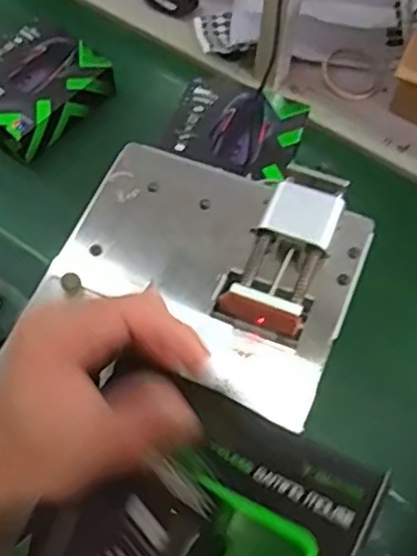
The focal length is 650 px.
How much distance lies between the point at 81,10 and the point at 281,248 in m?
0.759

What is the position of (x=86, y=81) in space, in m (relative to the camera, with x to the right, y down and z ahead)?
(-0.170, -0.271, 0.911)

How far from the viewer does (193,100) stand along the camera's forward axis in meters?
0.824

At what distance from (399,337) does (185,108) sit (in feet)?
1.314

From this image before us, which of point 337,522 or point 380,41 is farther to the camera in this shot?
point 380,41

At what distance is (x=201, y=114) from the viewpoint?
2.675 ft

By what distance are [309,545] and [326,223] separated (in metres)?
0.249

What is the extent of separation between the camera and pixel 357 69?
99.4cm

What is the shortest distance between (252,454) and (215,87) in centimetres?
61.5

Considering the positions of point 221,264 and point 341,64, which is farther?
point 341,64

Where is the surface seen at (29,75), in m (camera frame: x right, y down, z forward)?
(-0.250, -0.279, 0.910)

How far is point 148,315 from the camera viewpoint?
0.270 metres

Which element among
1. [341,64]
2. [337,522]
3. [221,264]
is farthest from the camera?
[341,64]

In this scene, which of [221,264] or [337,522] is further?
[221,264]

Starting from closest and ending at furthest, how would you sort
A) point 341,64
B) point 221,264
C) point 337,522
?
point 337,522
point 221,264
point 341,64

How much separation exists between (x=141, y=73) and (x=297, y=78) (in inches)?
9.63

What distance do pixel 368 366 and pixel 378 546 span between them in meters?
0.211

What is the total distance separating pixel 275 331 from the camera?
0.455 metres

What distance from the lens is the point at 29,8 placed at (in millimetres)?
1059

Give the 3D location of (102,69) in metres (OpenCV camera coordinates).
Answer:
(-0.150, -0.293, 0.931)

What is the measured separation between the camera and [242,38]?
0.947m

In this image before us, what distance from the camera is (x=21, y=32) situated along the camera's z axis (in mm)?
943

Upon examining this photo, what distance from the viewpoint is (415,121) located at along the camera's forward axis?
967 millimetres
